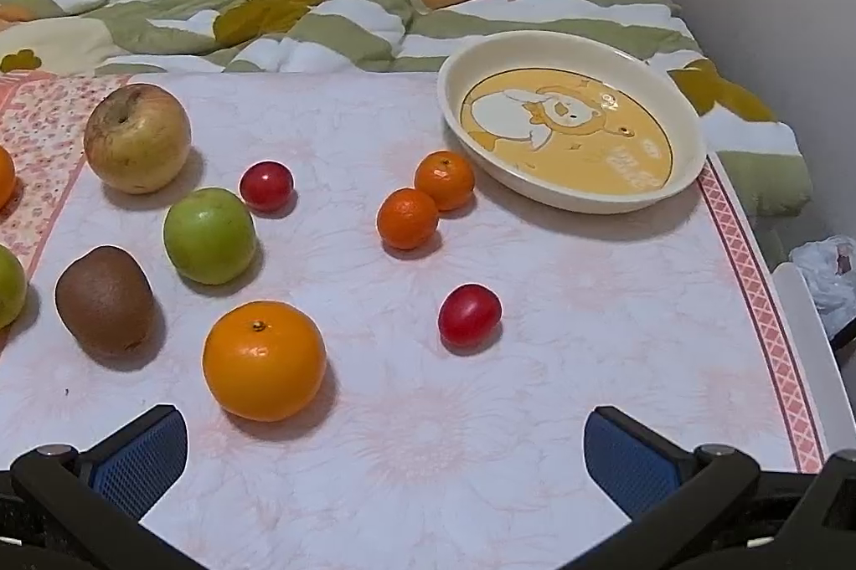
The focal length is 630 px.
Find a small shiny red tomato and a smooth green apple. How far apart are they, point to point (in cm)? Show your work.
Small shiny red tomato: at (471, 313), depth ≈ 32.0 cm
Smooth green apple: at (206, 230), depth ≈ 32.6 cm
Difference in the image plane ≈ 14.6 cm
Depth difference = 32.6 − 32.0 = 0.6 cm
Distance = √(difference in the image plane² + depth difference²) = √(14.6² + 0.6²) = 14.6 cm
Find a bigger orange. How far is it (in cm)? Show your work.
Location: (262, 362)
Edges: (202, 361), (325, 361)
Size in pixels = 325 − 202 = 123 px
Real size ≈ 5.7 cm
Depth = focal length × real size ÷ size in pixels = 630 × 5.7 ÷ 123 = 29.2 cm
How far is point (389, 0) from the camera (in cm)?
86.6
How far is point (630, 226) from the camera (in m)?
0.391
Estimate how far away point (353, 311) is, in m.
0.345
